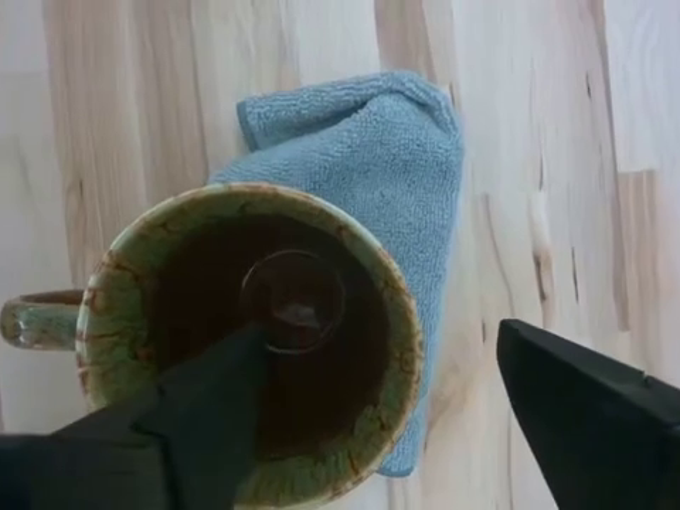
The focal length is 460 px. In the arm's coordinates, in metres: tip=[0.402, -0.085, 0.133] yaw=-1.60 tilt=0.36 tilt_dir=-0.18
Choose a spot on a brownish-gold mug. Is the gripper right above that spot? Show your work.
Brownish-gold mug: pixel (352, 357)
Spot straight below the gripper: (343, 293)
Gap right in the picture ≈ 0.002 m
Gap up in the picture ≈ -0.026 m
Picture right, in the arm's axes = (cos(yaw), sin(yaw)) = (cos(-1.60), sin(-1.60)) = (-0.029, -1.000)
Picture up, in the arm's axes = (-sin(yaw), cos(yaw)) = (1.000, -0.029)
Move = gap right · picture right + gap up · picture up = 0.002 · (-0.029, -1.000) + (-0.026) · (1.000, -0.029) = (-0.026, -0.001) m
New position = tip + move = (0.402, -0.085) + (-0.026, -0.001) = (0.376, -0.086) m
Distance to move = √((-0.026)² + (-0.001)²) = 0.026 m
Lined up (within 0.02 m)? 0.026 ≥ 0.02, so no
